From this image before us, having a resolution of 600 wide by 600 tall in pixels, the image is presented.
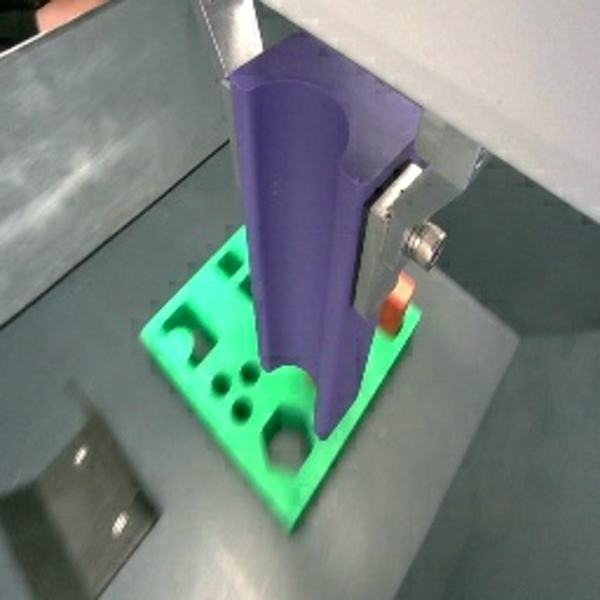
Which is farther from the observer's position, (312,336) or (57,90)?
(57,90)

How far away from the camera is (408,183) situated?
11.1 centimetres

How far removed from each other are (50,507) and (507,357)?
53.6cm

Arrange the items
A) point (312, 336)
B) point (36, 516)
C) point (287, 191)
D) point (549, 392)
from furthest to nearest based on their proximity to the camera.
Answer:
point (549, 392), point (36, 516), point (312, 336), point (287, 191)

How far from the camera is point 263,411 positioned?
37.2cm

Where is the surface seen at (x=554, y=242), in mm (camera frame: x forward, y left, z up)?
(401, -290, 48)

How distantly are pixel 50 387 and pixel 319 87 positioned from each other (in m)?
0.448

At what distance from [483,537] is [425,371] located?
153mm

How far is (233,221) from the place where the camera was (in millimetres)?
548

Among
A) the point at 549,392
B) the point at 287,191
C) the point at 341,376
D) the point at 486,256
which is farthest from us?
the point at 486,256

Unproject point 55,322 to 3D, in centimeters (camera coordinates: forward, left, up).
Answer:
(47.1, 30.9, -2.2)

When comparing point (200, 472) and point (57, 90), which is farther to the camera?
point (57, 90)

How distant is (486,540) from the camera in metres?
0.326

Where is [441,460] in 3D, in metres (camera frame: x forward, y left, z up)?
(0.401, -0.164, -0.133)

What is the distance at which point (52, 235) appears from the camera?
488mm

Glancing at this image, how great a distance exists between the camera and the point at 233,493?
1.265 ft

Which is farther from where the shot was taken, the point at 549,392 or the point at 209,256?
the point at 209,256

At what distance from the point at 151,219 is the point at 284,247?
426 millimetres

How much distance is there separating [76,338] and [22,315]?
0.084 metres

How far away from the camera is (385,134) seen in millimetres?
115

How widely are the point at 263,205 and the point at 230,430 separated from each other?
0.242 metres

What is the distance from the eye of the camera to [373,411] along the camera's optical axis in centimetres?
42.5

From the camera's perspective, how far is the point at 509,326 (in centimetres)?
47.1
